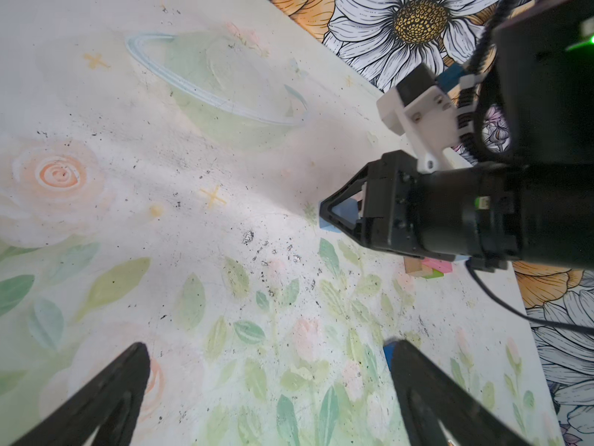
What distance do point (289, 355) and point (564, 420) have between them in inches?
29.22

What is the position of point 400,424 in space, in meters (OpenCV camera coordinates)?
(0.127, 0.235, 0.336)

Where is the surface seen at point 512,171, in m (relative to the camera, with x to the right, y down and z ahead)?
(0.121, -0.027, 0.154)

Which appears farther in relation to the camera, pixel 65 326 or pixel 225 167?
pixel 225 167

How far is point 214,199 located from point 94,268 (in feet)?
0.417

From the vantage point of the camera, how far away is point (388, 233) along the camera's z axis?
17.5 cm

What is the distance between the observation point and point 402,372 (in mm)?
96

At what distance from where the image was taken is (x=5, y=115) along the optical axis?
0.188 metres

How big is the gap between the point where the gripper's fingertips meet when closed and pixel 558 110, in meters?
0.149

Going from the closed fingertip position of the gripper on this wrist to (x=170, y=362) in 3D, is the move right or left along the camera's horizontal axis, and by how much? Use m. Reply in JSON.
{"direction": "left", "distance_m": 0.099}

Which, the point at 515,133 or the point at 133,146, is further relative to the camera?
the point at 133,146

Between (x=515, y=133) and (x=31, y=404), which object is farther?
(x=31, y=404)

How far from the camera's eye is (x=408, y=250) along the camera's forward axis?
0.615 ft

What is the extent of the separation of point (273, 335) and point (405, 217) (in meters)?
0.177

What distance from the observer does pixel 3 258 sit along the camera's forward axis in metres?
0.165

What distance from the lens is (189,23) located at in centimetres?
34.0

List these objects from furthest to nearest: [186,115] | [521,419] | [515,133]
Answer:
1. [521,419]
2. [186,115]
3. [515,133]

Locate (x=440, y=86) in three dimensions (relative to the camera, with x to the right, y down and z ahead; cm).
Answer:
(11.2, -10.1, 20.7)

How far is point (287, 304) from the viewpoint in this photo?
0.293 meters

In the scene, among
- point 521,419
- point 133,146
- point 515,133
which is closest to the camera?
point 515,133

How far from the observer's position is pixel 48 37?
0.226 meters

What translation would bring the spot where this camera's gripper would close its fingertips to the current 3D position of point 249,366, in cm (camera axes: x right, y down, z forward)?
(-3.7, 8.4, 15.2)

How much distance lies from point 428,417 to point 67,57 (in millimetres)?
381

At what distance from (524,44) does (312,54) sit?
47.2 cm

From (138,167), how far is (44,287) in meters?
0.123

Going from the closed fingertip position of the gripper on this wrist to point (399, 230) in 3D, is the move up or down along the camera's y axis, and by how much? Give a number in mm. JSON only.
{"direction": "up", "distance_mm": 43}

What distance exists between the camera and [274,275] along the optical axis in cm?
29.5
